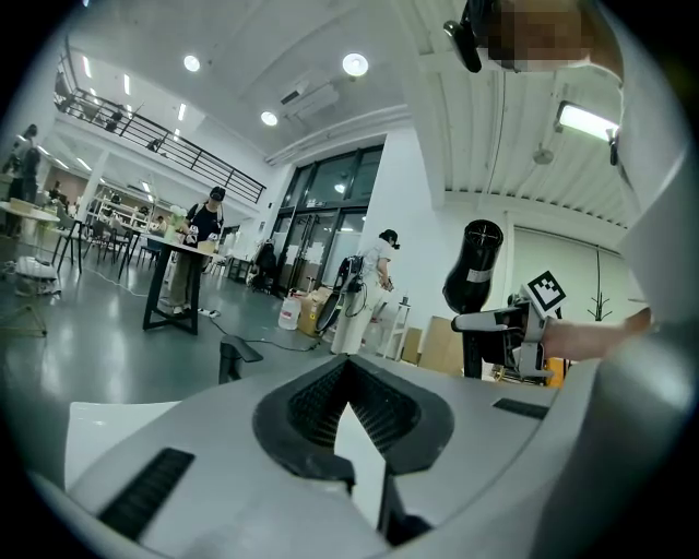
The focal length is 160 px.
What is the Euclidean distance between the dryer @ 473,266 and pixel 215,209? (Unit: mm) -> 2202 mm
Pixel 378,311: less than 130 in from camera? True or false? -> True
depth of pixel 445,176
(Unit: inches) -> 75.7 in
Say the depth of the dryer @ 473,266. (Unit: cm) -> 18.4 cm
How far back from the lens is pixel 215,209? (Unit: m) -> 1.472 m
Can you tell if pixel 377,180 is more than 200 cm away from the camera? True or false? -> True
